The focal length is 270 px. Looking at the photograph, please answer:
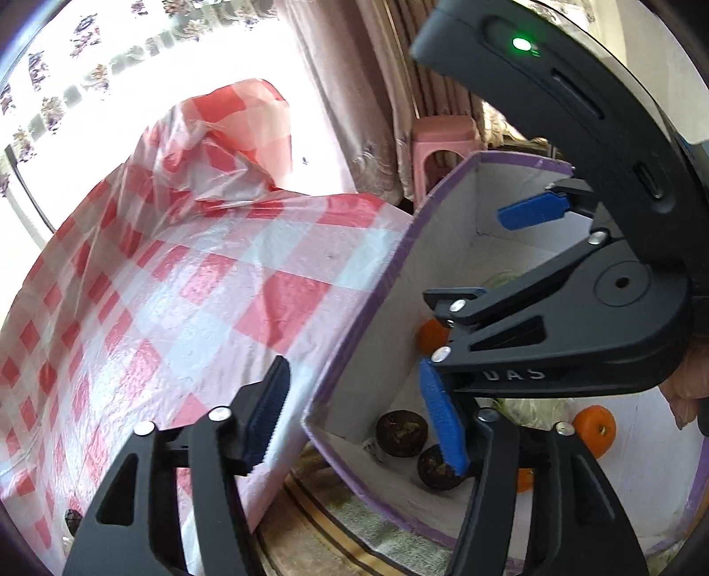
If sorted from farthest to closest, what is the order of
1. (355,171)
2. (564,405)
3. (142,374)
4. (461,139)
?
(355,171) → (461,139) → (142,374) → (564,405)

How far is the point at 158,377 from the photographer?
0.553 ft

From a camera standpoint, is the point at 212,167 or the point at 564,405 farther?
the point at 212,167

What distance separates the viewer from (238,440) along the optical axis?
6.6cm

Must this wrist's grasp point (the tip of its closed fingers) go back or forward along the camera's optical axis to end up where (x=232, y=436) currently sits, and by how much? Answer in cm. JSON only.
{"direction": "back", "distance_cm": 6.3}

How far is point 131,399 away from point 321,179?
1049mm

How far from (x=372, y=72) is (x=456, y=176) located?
2.670 ft

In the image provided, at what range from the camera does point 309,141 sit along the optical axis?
3.009ft

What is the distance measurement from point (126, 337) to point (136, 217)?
0.882 ft

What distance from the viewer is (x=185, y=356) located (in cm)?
17.5

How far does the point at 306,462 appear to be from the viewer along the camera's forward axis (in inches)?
5.84

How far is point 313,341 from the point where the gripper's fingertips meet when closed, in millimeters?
33

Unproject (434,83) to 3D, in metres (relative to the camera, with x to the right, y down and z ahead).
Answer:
(0.388, -1.041, 1.013)

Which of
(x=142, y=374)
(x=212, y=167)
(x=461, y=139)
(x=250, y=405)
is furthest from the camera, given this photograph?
(x=461, y=139)

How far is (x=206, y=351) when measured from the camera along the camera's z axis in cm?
17.2

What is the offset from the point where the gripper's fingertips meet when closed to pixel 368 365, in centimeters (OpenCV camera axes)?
(0.8, 0.9, 3.5)

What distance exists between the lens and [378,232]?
0.196 meters

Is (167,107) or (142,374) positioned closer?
(142,374)

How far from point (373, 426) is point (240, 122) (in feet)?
1.163

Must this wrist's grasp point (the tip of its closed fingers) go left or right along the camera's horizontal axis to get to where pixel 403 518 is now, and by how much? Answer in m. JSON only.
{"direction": "right", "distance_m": 0.019}

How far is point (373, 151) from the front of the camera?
3.102 feet

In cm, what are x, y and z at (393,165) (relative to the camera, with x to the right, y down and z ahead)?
(15.2, -52.6, 102.0)

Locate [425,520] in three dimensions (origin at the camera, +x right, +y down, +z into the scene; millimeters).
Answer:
(31, 99, 86)

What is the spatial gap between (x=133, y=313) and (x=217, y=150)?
8.50 inches

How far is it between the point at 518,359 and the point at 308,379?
0.342 feet

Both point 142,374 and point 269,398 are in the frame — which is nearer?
point 269,398

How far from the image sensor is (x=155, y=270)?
0.288m
